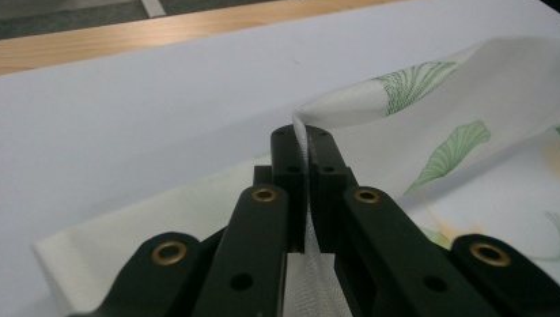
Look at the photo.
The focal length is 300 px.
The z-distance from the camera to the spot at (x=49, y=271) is 132 millimetres.
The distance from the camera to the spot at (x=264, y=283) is 52 millimetres.
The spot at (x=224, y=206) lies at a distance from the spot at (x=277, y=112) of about 81 millimetres.
